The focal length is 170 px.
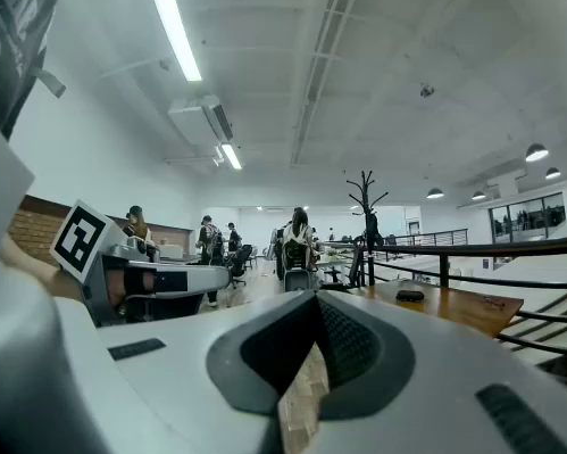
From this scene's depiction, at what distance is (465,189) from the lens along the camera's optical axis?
12.929 feet

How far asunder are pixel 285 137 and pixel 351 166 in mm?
2388

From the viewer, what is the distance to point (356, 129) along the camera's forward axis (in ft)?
10.628

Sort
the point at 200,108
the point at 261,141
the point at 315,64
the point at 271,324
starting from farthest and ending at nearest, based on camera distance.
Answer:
1. the point at 261,141
2. the point at 200,108
3. the point at 315,64
4. the point at 271,324

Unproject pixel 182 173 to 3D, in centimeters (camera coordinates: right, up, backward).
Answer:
(-269.2, 131.9, -416.8)

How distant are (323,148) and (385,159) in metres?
1.992

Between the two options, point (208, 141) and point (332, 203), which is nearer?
point (208, 141)

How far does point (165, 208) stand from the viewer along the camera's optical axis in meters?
3.676

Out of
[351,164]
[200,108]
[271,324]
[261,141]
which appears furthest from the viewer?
[351,164]

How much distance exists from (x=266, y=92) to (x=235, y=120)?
971mm

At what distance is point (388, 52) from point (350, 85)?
84.2 cm

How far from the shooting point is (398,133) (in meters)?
3.118

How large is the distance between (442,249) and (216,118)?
3.104 metres

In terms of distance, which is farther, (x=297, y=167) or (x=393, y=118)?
(x=297, y=167)

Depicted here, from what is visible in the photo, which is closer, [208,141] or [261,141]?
[208,141]

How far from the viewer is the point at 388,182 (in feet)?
15.179

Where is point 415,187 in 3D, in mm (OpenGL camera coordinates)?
(4306, 1240, -4498)

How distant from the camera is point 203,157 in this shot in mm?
3725

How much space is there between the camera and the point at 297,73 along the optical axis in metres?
1.900

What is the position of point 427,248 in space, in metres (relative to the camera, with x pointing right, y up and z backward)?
(1.170, -0.214, -1.113)

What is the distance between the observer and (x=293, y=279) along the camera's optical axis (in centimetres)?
215.1

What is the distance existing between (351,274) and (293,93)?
2.886m

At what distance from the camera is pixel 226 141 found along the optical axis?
291.9 centimetres
